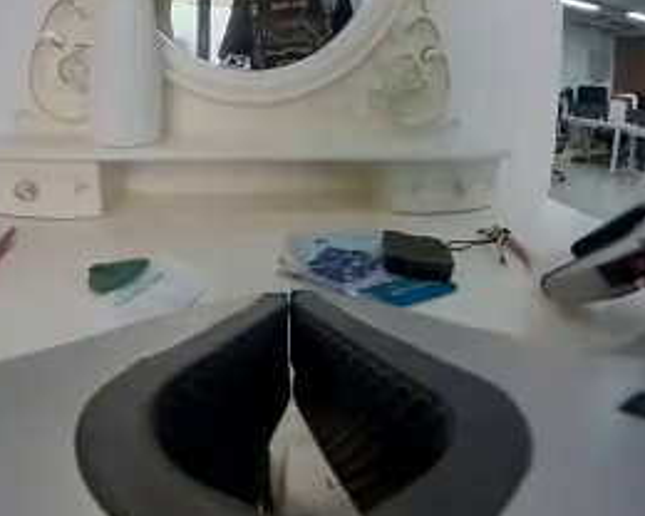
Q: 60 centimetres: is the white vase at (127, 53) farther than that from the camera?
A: No.
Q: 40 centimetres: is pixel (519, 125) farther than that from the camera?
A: Yes.
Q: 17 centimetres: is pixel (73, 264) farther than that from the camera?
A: Yes.
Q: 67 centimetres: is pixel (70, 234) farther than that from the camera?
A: No.
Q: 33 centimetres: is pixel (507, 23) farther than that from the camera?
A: Yes.
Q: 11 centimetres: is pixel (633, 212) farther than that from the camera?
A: Yes.
